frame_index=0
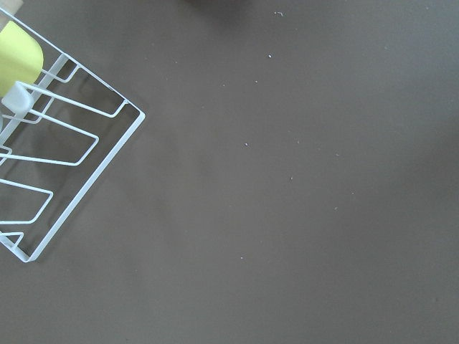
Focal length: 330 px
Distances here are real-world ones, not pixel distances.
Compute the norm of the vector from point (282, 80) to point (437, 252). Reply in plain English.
Somewhere around 0.257 m.
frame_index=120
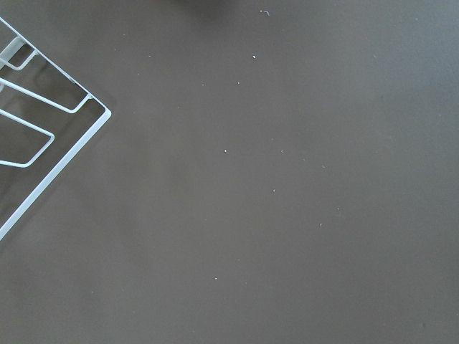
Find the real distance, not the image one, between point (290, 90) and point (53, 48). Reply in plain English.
Looks like 0.265 m.
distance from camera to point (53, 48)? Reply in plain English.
Point (53, 48) sits about 0.366 m away.
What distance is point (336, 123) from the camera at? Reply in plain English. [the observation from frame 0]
The depth is 0.383 m.
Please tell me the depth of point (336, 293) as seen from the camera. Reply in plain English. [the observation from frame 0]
The depth is 0.368 m.
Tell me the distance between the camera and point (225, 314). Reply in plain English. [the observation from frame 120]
Somewhere near 0.336 m.
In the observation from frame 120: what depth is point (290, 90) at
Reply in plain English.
It's 0.366 m away.
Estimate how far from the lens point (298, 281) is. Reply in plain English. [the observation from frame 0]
0.373 m.
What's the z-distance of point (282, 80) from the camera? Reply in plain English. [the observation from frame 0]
Around 0.394 m.
